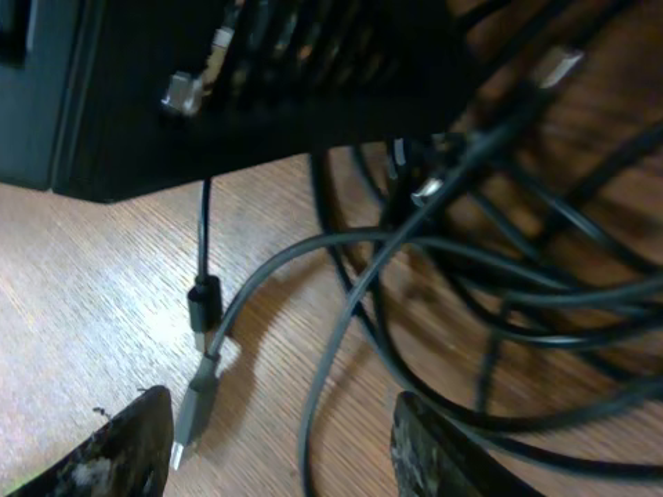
<question>How far is the fingertip position from the plug located at (x=196, y=407), in cm? No need to be exact.</question>
<answer>8 cm</answer>
